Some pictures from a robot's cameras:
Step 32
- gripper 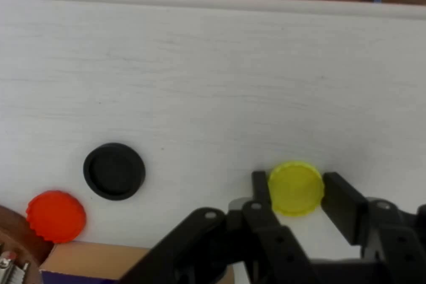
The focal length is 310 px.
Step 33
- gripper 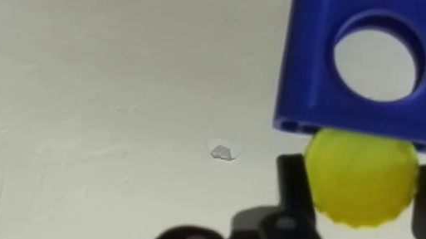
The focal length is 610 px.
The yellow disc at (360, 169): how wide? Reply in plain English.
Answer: The estimated width of the yellow disc at (360, 169) is 0.029 m.
